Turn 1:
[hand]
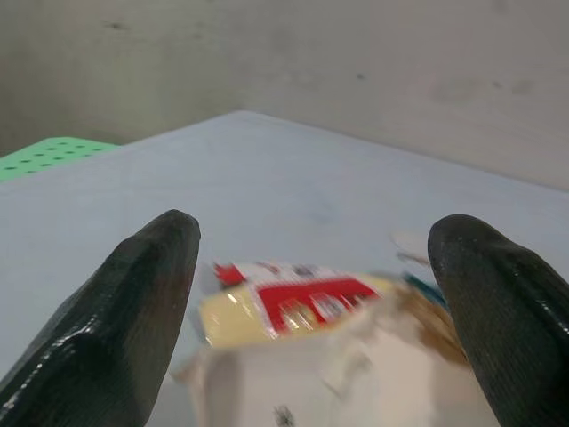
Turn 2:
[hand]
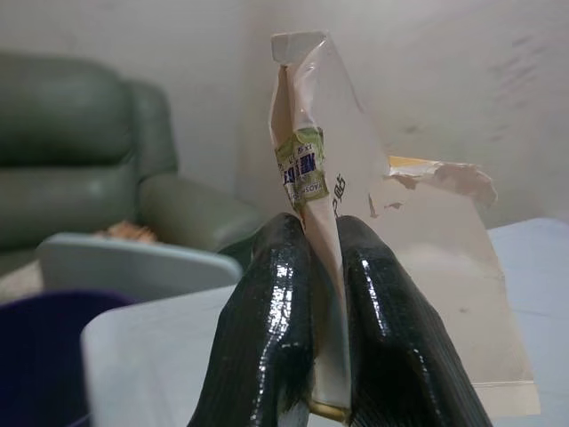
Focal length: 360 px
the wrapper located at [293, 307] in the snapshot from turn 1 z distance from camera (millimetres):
225
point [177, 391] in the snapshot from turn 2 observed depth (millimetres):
214
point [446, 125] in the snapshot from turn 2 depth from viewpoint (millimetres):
820
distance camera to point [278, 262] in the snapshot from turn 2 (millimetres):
67
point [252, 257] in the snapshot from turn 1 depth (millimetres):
299
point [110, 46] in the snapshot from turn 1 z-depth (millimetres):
855
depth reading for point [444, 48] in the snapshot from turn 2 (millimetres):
810
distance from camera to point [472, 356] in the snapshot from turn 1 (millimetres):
81
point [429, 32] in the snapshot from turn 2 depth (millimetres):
827
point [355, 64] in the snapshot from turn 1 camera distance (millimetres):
821
